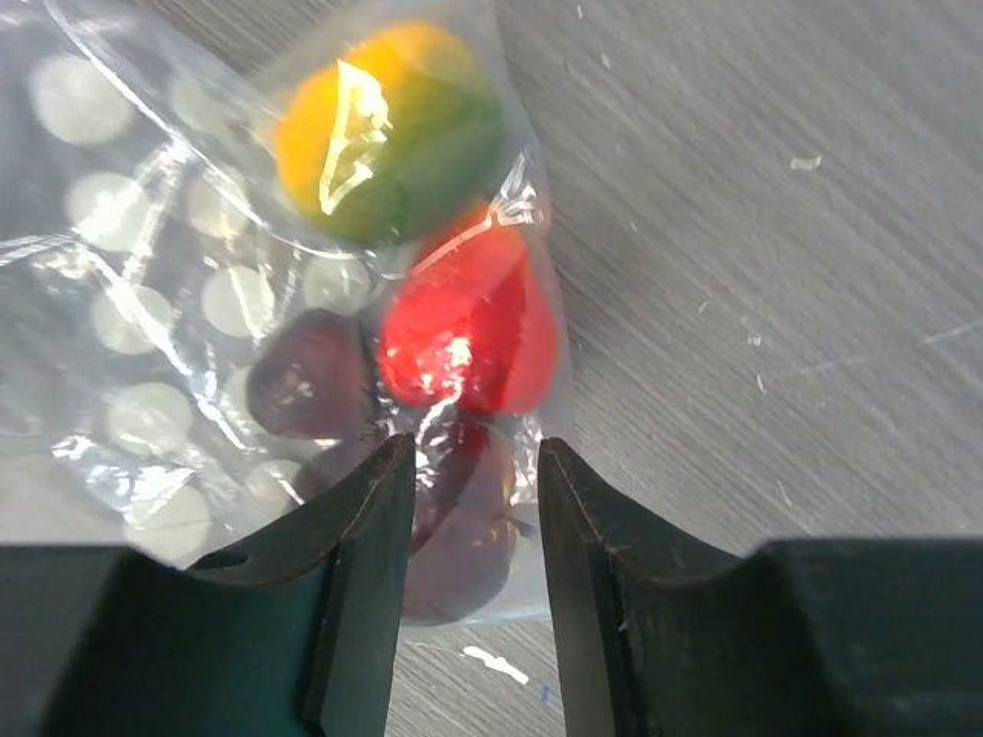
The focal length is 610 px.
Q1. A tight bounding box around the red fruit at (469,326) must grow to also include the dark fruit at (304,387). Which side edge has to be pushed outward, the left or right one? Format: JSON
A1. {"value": "left"}

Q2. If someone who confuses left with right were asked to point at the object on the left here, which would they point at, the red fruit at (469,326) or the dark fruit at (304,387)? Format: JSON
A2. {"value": "the red fruit"}

